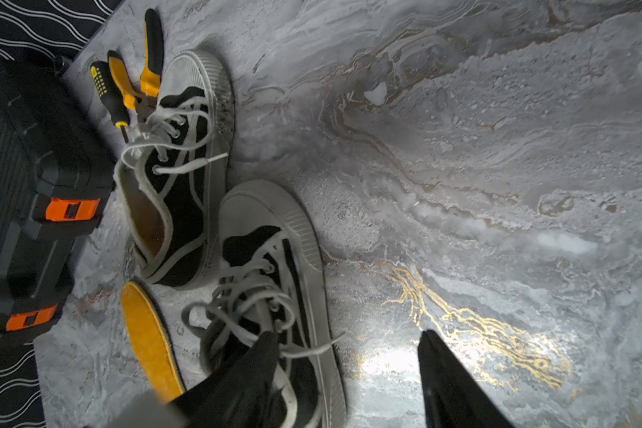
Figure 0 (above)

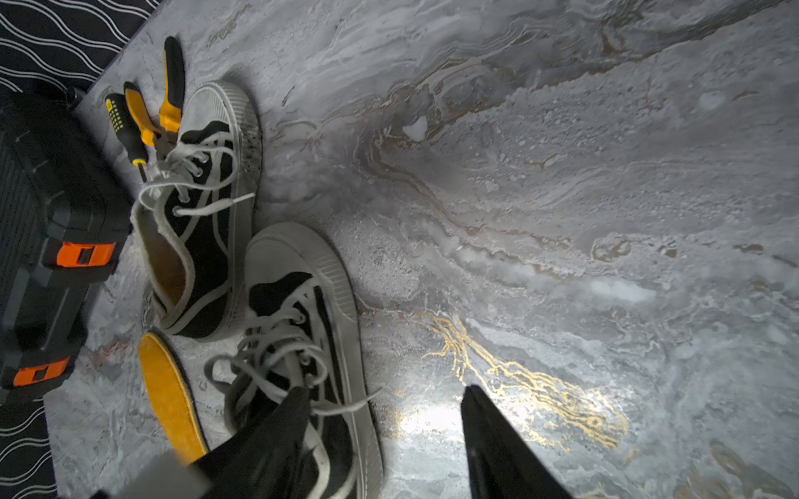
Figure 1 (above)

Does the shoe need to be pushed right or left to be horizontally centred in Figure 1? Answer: right
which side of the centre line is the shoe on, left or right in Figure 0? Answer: left
